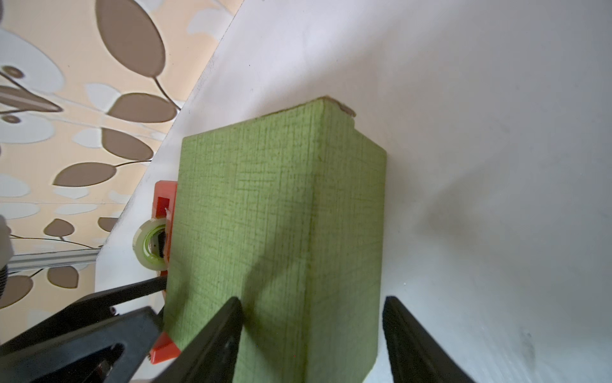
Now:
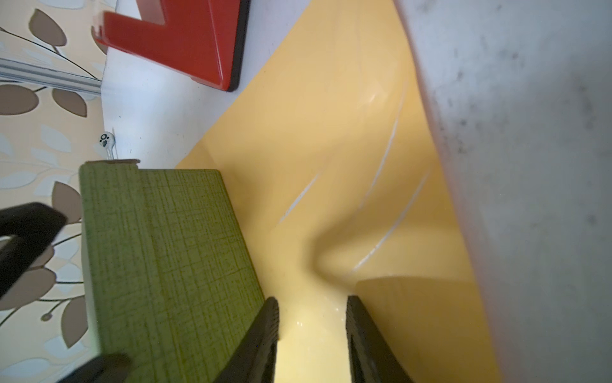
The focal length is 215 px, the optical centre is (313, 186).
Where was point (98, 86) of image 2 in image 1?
[95, 254]
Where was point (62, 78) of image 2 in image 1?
[60, 257]
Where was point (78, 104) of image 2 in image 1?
[70, 277]
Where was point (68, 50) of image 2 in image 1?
[73, 235]
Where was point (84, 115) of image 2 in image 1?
[75, 286]
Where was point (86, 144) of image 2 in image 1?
hidden
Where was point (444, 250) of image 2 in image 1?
out of view
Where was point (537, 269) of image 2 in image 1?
out of view
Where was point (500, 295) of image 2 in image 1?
out of view
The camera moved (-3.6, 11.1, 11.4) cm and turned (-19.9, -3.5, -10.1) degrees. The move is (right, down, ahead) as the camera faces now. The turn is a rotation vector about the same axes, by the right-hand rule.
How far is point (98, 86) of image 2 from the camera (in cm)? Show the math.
Match in image 1: (95, 254)
Lens distortion: small, but non-square pixels can throw off triangulation
Depth by eye ≈ 66.2 cm
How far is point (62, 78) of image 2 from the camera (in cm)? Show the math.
Match in image 1: (60, 257)
Lens distortion: small, but non-square pixels can throw off triangulation
Depth by eye ≈ 61.3 cm
